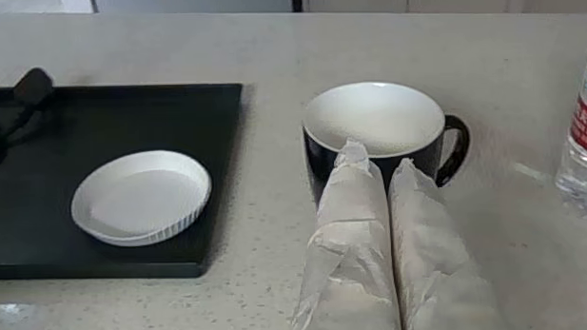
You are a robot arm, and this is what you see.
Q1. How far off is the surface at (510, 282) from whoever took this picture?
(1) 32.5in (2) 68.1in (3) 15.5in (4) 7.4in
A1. (3) 15.5in

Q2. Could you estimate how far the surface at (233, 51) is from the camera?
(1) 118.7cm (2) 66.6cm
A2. (2) 66.6cm

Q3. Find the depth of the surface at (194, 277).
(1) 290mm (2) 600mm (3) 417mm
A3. (3) 417mm

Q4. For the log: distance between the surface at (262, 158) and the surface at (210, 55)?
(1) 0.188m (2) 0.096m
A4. (1) 0.188m

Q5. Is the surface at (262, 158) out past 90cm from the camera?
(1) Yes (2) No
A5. (2) No

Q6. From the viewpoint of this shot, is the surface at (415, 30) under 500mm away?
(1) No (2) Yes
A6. (1) No

